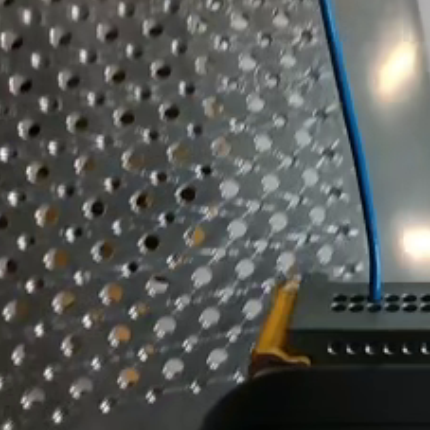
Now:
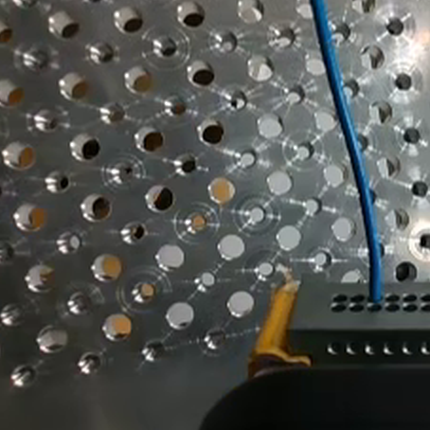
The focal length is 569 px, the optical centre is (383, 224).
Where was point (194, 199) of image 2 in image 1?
[183, 283]
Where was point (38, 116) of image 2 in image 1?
[70, 228]
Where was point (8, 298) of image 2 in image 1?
[50, 359]
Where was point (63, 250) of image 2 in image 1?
[89, 324]
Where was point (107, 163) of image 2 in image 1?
[120, 260]
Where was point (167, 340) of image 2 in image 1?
[164, 385]
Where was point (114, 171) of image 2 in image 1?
[125, 265]
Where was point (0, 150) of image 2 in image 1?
[43, 253]
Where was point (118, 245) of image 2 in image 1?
[128, 318]
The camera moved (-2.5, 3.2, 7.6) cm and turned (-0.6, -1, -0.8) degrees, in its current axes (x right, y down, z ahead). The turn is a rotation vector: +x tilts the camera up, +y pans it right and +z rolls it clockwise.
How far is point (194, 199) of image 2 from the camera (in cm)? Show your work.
Same point in image 1: (183, 283)
Lens distortion: small
With the camera's turn undone = (183, 283) rotated by (0.6, 1, 0.8) degrees = (194, 274)
Shift in y = 274 - 199 = 75 px
Pixels from centre = 274 - 224 = 50 px
Depth = (focal length × move down - pixels from centre × move ahead) / shift = (569 × 3.2 - 50 × 7.6) / 75 = (1820.8 - 380) / 75 = 1440.8 / 75 = 19.2 cm
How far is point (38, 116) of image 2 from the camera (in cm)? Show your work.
Same point in image 1: (70, 228)
Lens distortion: small
With the camera's turn undone = (70, 228) rotated by (0.6, 1, 0.8) degrees = (83, 218)
Shift in y = 218 - 116 = 102 px
Pixels from centre = 218 - 224 = -6 px
Depth = (focal length × move down - pixels from centre × move ahead) / shift = (569 × 3.2 - (-6) × 7.6) / 102 = (1820.8 - (-45.6)) / 102 = 1866.4 / 102 = 18.3 cm
